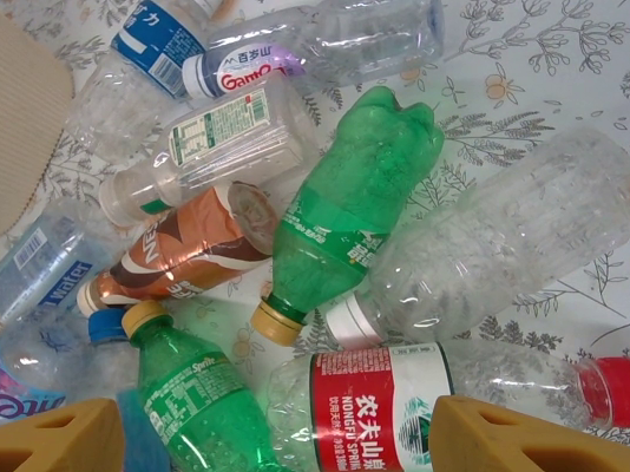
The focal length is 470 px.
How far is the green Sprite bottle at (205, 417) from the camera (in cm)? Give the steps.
Physical span ≈ 5.7 cm
Edge pixels: (164, 445), (249, 389)
Span in pixels = √((249 - 164)² + (445 - 389)²) = 102 px
Depth = focal length × physical span / span in pixels = 470 × 5.7 / 102 = 26.3 cm
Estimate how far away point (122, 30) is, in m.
0.35
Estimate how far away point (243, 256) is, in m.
0.28
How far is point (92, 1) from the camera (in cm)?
47.5
